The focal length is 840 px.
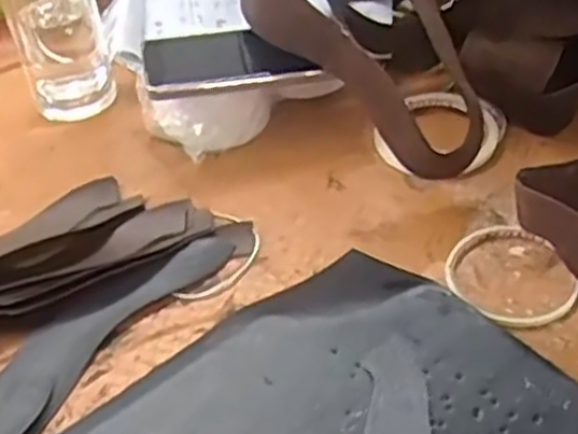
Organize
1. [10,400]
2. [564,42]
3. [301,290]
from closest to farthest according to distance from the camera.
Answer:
[10,400] → [301,290] → [564,42]

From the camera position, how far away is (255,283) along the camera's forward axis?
1.802ft

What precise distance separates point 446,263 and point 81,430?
0.804ft

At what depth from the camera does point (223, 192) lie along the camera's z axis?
2.048 ft

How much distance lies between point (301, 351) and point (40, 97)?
344 millimetres

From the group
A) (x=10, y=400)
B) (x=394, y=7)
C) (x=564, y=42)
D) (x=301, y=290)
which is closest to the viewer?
(x=10, y=400)

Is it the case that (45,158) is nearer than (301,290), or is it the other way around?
(301,290)

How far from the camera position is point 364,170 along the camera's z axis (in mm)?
622

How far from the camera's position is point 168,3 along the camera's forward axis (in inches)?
28.50

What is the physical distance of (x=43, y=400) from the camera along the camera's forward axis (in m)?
0.483

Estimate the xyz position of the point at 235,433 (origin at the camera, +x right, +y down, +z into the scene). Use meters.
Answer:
(-0.028, 0.113, 0.441)

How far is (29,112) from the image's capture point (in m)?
0.709

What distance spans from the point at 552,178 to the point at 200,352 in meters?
0.261

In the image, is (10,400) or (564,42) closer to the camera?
(10,400)

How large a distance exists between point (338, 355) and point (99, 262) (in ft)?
0.624

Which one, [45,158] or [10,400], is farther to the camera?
[45,158]

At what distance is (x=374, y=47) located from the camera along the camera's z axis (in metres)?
0.688

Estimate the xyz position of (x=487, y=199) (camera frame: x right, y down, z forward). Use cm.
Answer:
(14.1, -1.2, 59.0)

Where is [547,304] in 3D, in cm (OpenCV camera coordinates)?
(16.3, 5.5, 51.9)

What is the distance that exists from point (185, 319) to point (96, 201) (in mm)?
134

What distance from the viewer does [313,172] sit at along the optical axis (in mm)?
634

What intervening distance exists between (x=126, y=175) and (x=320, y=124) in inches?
6.10

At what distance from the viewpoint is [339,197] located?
0.609 meters
